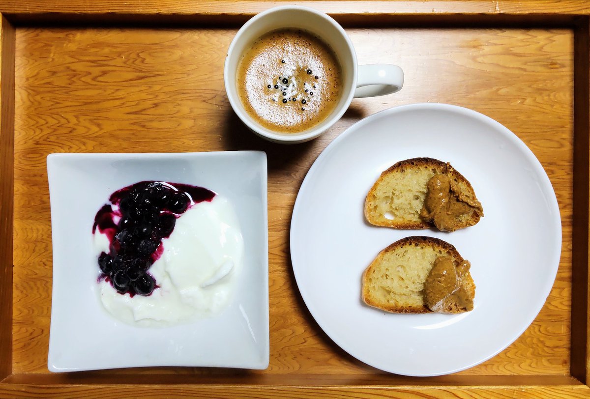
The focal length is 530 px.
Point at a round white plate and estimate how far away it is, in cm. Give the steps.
Location: (486, 245)
Opposite edges: (298, 283), (555, 198)
Size in the image = sqrt((555 - 298)**2 + (283 - 198)**2) = 271 px
Physical size ~ 21.4 cm
Distance from the camera = focal length * physical size / size in the image = 530 * 21.4 / 271 = 41.9 cm
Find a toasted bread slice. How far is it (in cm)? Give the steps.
Location: (412, 195)
Opposite edges: (367, 197), (474, 194)
Size in the image = sqrt((474 - 367)**2 + (197 - 194)**2) = 107 px
Physical size ~ 8.5 cm
Distance from the camera = focal length * physical size / size in the image = 530 * 8.5 / 107 = 42.1 cm
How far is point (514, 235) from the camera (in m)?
0.42
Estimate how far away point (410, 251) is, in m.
0.42
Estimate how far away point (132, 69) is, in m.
0.42
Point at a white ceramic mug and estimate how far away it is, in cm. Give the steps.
Location: (344, 55)
Opposite edges: (227, 52), (402, 83)
Size in the image = sqrt((402 - 227)**2 + (83 - 52)**2) = 178 px
Physical size ~ 12.2 cm
Distance from the camera = focal length * physical size / size in the image = 530 * 12.2 / 178 = 36.3 cm
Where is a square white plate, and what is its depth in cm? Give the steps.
Location: (80, 269)
Opposite edges: (47, 172), (268, 356)
Size in the image = sqrt((268 - 47)**2 + (356 - 172)**2) = 288 px
Physical size ~ 21.4 cm
Distance from the camera = focal length * physical size / size in the image = 530 * 21.4 / 288 = 39.4 cm
